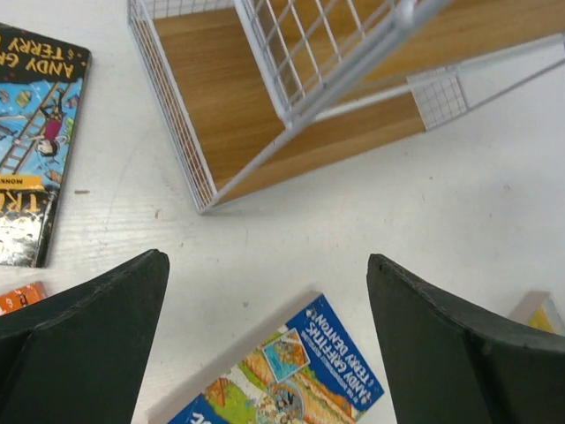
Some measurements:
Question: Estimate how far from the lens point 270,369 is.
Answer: approximately 35.5cm

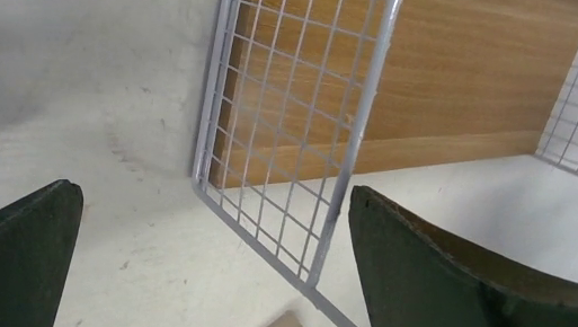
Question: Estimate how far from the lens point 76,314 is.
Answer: approximately 21.5cm

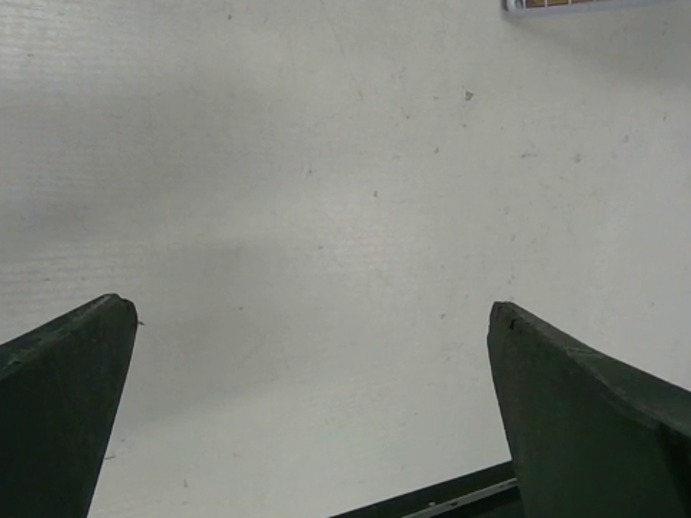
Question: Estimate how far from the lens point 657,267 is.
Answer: approximately 42.9cm

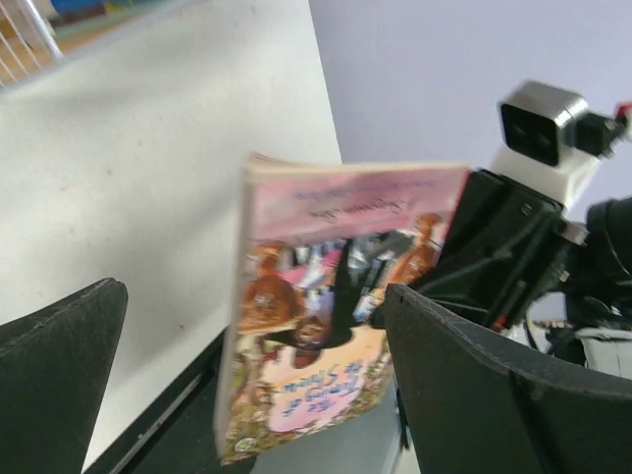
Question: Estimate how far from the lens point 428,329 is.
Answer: approximately 11.0cm

